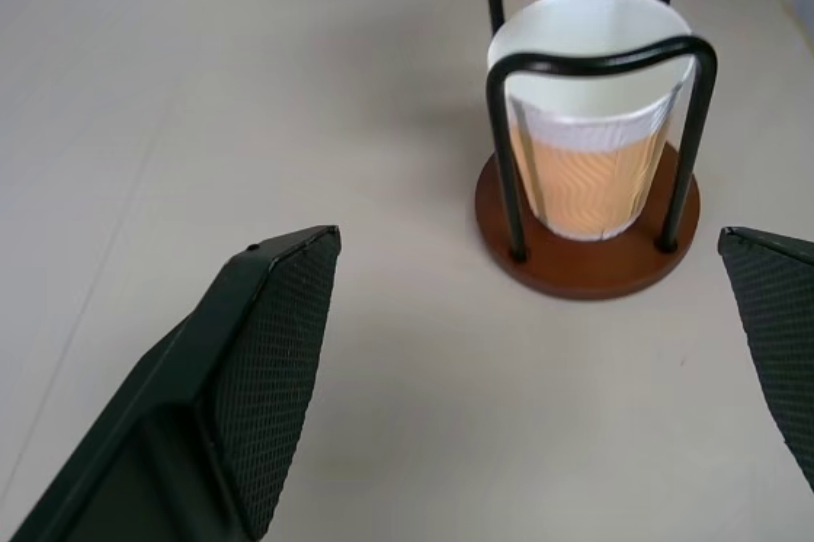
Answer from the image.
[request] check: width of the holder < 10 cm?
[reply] Yes
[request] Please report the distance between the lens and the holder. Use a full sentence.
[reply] The camera sees the holder at a depth of 25.1 cm.
